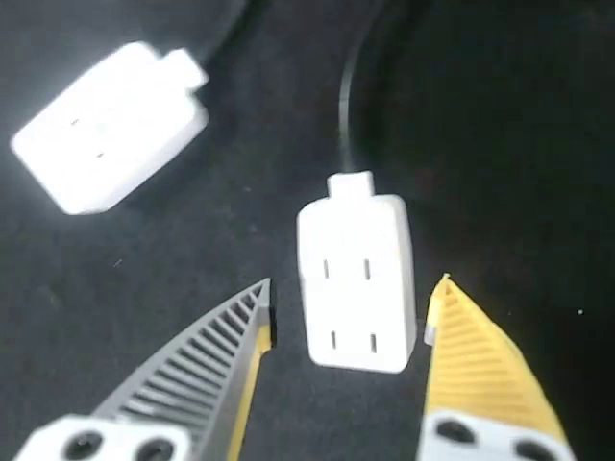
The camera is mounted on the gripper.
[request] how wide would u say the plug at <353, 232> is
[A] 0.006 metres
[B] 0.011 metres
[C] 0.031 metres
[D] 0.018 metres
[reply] C
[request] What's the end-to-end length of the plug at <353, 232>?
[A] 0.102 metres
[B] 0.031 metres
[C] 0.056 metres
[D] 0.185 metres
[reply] C
